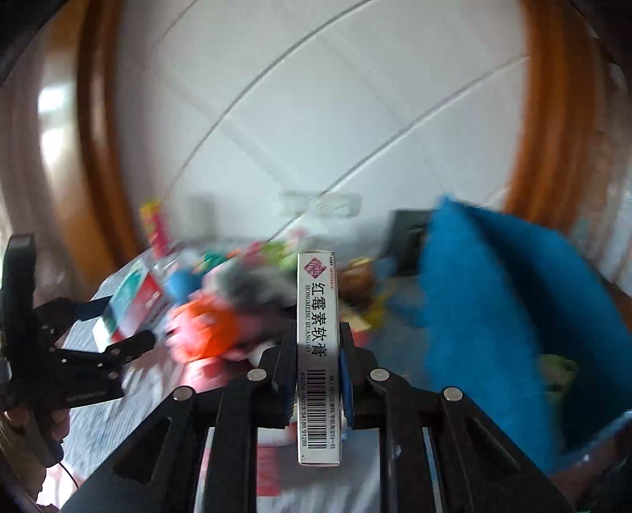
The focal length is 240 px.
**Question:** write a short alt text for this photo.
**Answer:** a black gripper holds a slim white medicine box in front of a cluttered pile of colourful items and a blue bin.

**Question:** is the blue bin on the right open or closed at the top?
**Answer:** it's open, and you can see down inside it.

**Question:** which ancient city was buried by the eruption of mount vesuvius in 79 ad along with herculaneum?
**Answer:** it was pompeii, a roman city near modern naples.

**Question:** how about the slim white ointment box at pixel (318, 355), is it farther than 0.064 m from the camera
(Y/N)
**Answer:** Y

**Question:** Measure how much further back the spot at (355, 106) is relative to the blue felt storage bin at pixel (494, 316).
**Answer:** 0.384 m more distance.

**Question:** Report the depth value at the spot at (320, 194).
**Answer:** 0.773 m or so.

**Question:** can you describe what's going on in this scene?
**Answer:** a black gripper is holding a slim white box with chinese writing and a barcode up close to the camera. behind it there's a blurry pile of colourful items on a grey-ish surface, with a blue bin on the right and a pale wall at the back. another black gripper-like device is visible on the left.

